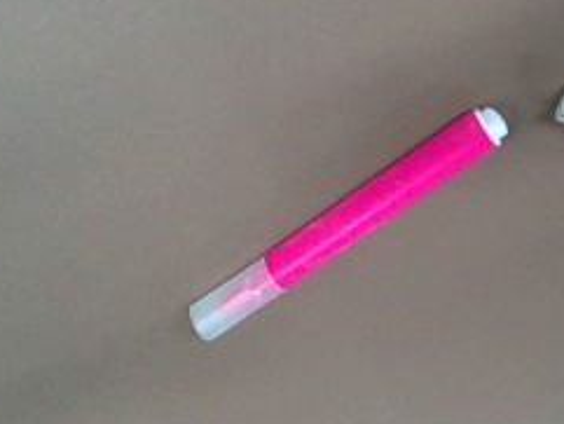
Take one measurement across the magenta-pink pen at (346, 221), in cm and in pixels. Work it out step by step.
Physical size ≈ 13.6 cm
Edges: (194, 324), (501, 117)
Size in the image = √((501 − 194)² + (324 − 117)²) = 370 px
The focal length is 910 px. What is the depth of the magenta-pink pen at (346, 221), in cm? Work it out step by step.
Depth = focal length × physical size / size in the image = 910 × 13.6 / 370 = 33.4 cm
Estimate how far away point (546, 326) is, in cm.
35.1
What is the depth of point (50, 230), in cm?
32.4
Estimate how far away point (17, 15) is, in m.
0.294
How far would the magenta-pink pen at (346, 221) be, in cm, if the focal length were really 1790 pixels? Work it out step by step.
Depth = focal length × physical size / size in the image = 1790 × 13.6 / 370 = 65.8 cm
